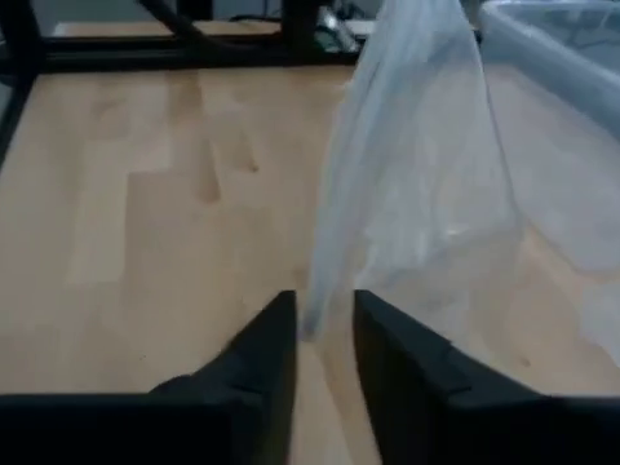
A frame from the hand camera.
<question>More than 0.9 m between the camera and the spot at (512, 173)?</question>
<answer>No.</answer>
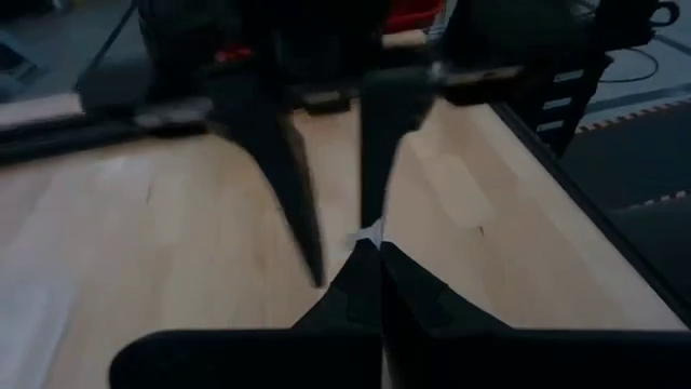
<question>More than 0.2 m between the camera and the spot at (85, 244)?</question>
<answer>Yes.</answer>
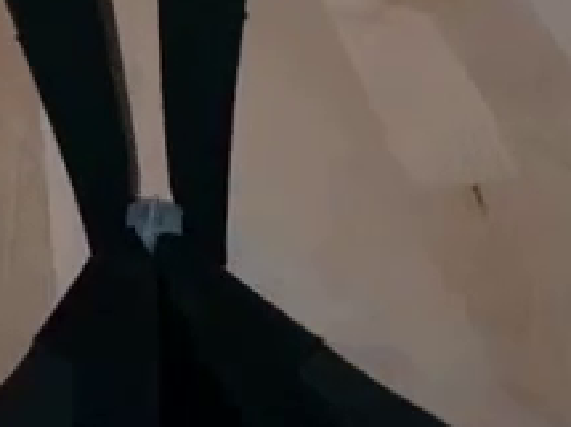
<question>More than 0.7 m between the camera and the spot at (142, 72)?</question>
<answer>No.</answer>
